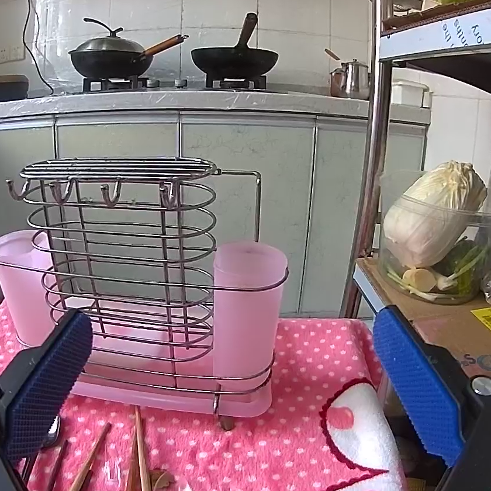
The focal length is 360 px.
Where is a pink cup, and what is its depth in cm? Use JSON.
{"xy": [246, 317], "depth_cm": 28.8}
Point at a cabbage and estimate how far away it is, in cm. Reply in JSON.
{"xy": [428, 220], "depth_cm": 44.4}
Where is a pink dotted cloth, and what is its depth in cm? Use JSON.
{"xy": [259, 478], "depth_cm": 24.2}
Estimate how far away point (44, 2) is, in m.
1.35
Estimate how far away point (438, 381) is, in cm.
7.3
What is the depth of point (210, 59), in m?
1.16
